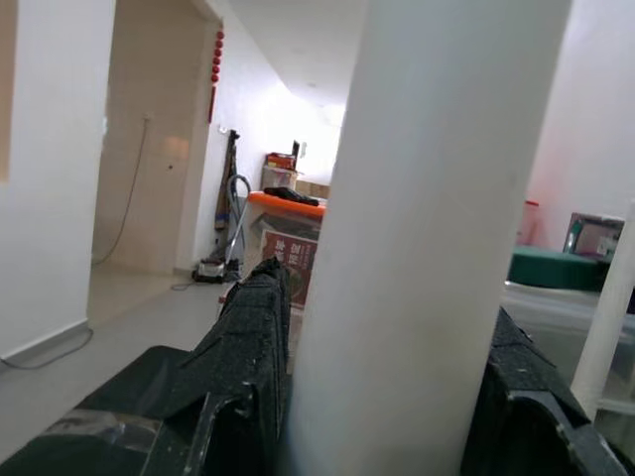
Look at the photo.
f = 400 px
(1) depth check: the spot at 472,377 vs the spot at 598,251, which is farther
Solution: It's the spot at 598,251.
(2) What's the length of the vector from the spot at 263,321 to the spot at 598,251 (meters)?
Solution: 0.976 m
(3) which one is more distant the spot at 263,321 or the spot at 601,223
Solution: The spot at 601,223 is further away.
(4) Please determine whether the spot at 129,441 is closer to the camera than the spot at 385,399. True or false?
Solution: false
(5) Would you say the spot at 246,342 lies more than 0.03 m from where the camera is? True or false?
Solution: true
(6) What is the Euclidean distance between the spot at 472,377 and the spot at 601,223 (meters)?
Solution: Close to 0.971 m.
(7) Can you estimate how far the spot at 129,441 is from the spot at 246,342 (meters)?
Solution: ~0.544 m
